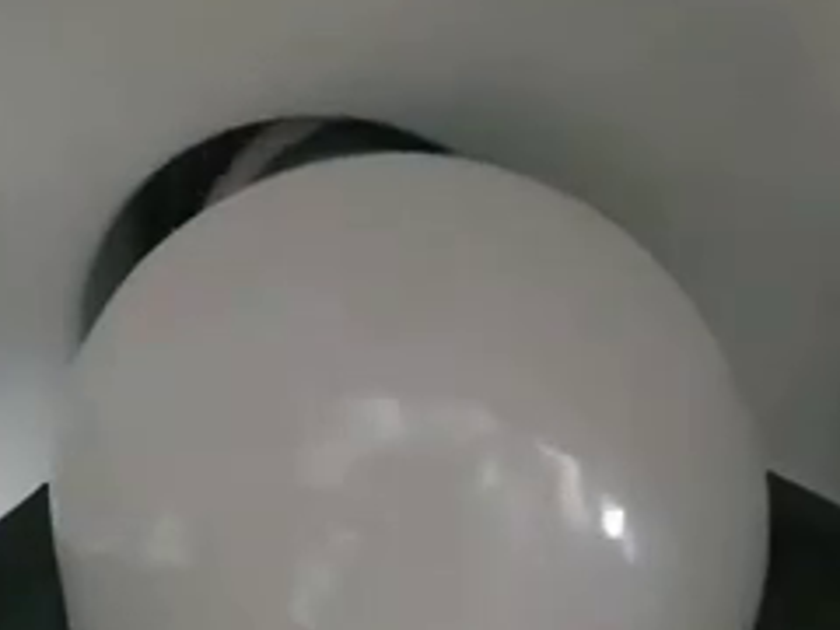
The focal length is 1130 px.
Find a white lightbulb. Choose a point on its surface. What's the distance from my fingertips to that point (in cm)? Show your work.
Where the fingertips would meet: at (417, 496), depth ≈ 10.9 cm
White lightbulb: at (414, 512), depth ≈ 7.4 cm
Forward = object depth - fingertip depth = 7.4 - 10.9 = -3.5 cm
Right of the fingertips ≈ -0.4 cm
Down from the fingertips ≈ -0.5 cm
Straight-line distance = sqrt(forward^2 + right^2 + down^2) = sqrt((-3.5)^2 + (-0.4)^2 + (-0.5)^2) = 3.6 cm
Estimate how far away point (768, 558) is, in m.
0.082
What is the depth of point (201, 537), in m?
0.076
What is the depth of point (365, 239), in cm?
8.1
